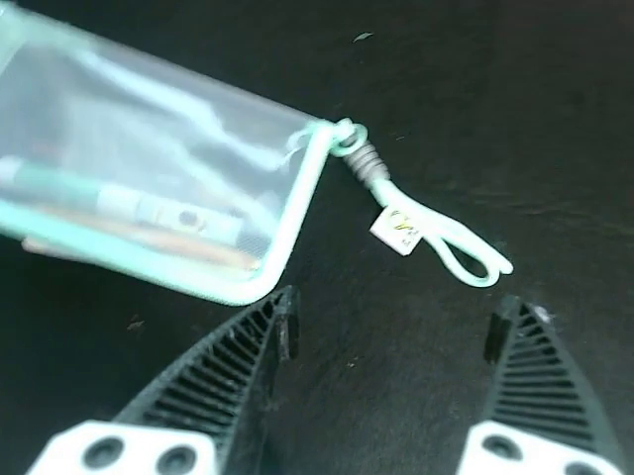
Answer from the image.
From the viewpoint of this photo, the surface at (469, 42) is 323 mm away.
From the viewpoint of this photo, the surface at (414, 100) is 312 mm away.
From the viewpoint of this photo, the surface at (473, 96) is 316 mm away.
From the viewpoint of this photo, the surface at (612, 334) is 294 mm away.
